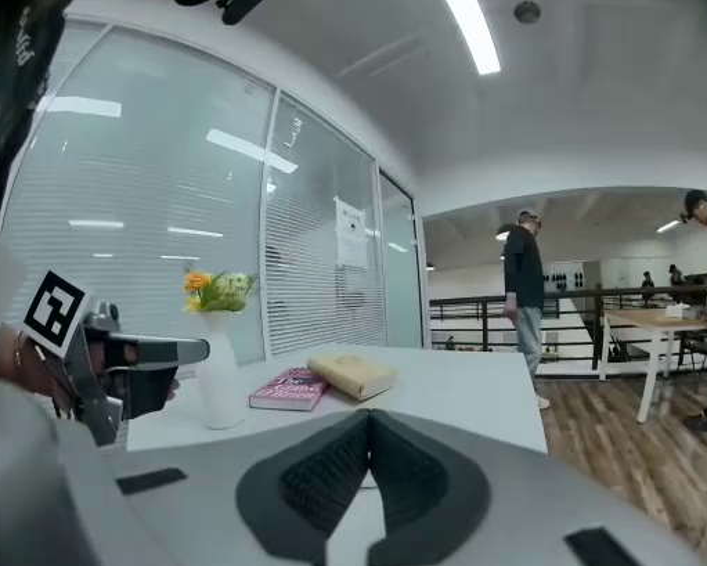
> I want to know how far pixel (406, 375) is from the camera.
586 mm
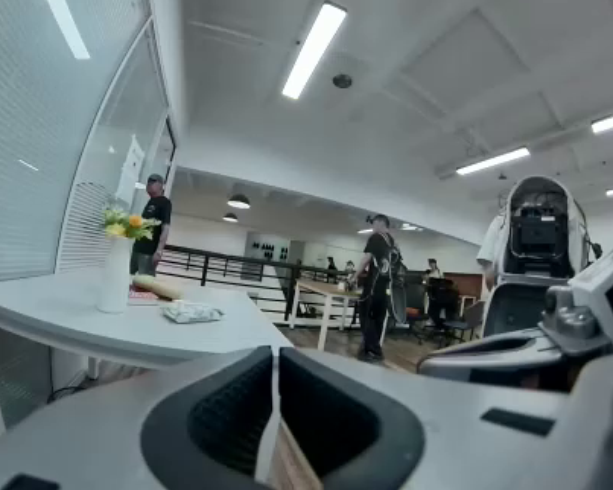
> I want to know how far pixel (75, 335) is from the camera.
362 mm
